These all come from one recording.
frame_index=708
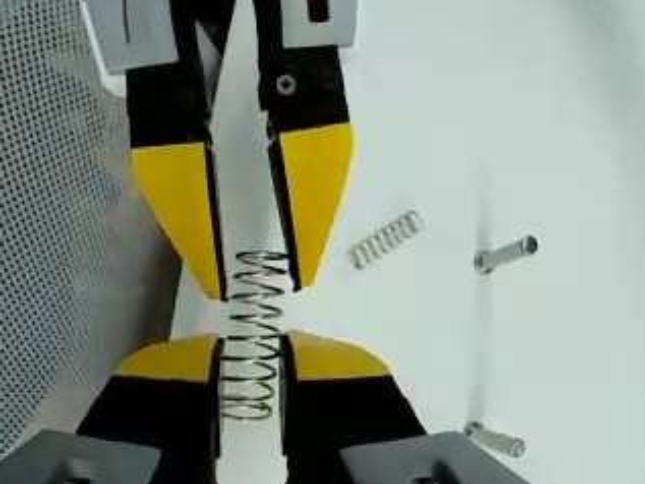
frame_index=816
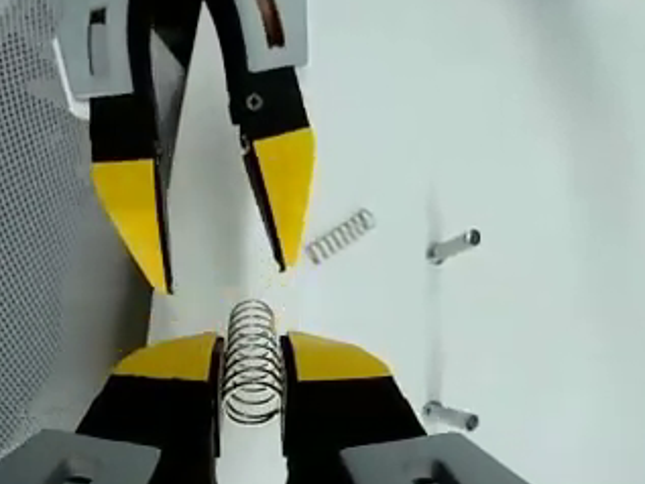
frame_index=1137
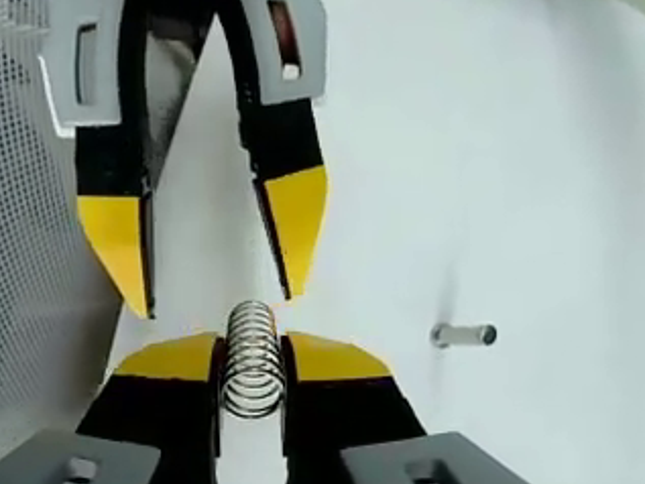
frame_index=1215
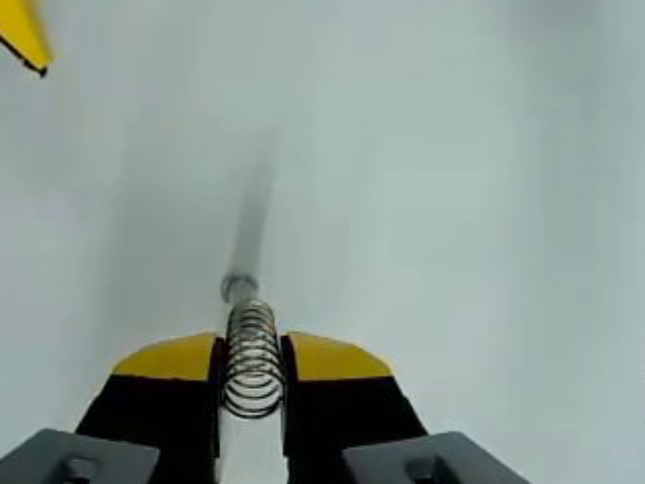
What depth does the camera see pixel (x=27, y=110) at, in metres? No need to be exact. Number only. 0.17
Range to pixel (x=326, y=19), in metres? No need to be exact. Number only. 0.21
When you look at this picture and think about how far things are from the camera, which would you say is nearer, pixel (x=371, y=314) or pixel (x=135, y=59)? pixel (x=135, y=59)
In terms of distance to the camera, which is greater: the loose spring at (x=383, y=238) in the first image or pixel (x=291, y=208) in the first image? loose spring at (x=383, y=238) in the first image
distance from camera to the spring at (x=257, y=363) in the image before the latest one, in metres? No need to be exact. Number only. 0.12
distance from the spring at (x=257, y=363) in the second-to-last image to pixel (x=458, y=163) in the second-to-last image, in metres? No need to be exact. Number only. 0.24
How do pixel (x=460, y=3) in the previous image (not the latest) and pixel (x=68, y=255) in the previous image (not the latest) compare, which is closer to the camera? pixel (x=68, y=255) in the previous image (not the latest)
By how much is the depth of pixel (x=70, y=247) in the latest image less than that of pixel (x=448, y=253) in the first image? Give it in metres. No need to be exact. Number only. 0.11
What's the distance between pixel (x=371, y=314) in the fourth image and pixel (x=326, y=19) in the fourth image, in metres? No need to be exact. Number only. 0.16
